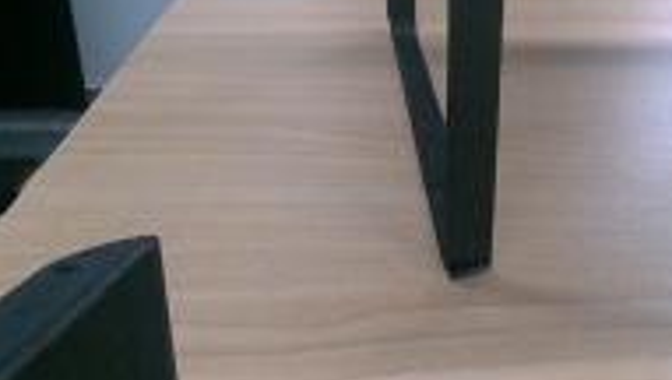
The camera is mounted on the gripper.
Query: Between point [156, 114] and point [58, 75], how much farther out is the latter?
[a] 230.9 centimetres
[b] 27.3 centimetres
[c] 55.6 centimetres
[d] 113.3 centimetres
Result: d
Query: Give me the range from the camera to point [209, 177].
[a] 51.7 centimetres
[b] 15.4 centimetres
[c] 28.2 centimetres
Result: c
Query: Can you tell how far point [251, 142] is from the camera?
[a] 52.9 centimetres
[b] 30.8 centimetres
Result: b
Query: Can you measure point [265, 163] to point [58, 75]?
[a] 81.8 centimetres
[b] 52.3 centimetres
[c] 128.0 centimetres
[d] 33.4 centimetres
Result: c
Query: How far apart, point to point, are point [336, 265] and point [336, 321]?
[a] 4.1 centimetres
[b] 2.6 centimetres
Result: b
